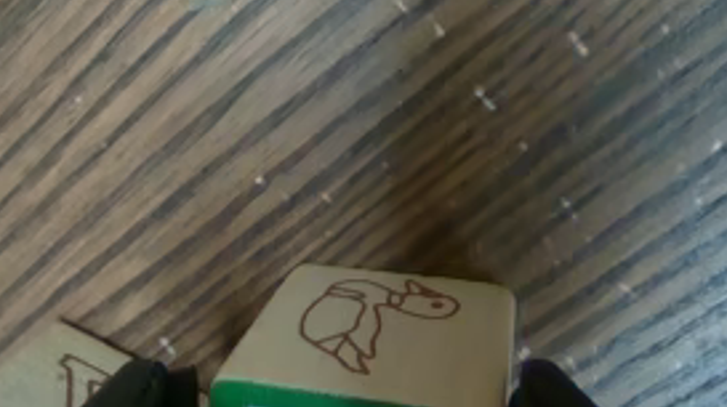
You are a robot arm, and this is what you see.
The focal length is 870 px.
The spot at (520,355) is how far from the camera (centimeters)?
11.7 centimeters or so.
Estimate the distance between the camera and the spot at (288,347). I need it in centimeters.
It's roughly 9.7 centimeters from the lens.
Given 6 centimeters, is the spot at (75,105) nearer the camera than that? Write 1 for yes and 0 for no.
0
How far does the spot at (709,267) lie from the point of view of this shot (centimeters)?
10.8 centimeters.
Let me know whether the spot at (435,155) is farther from the camera than 4 centimeters. Write 1 for yes and 0 for no.
1
How far off is the spot at (485,134) from whoever took this picture (centimeters)?
About 10.8 centimeters from the camera.
Find the depth of the spot at (533,163). I need it in centimeters.
Depth: 10.8 centimeters.
